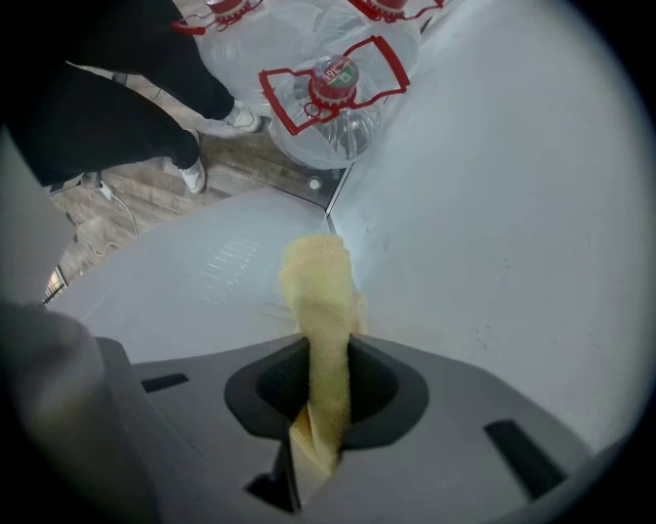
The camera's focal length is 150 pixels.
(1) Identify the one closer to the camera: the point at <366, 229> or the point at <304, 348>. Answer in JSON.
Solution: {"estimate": "point at <304, 348>"}
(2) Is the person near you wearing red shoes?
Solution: No, the shoes in view are white.
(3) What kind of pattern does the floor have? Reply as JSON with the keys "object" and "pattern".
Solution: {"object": "floor", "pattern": "wood grain"}
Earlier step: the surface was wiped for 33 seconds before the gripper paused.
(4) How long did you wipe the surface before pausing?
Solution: You wiped the surface for 33 seconds.
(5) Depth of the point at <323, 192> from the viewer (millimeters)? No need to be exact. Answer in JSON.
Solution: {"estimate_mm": 658}
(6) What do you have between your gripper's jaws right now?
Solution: You are holding a folded yellow cloth.
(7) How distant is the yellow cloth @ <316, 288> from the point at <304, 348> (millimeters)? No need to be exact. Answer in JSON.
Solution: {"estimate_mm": 41}
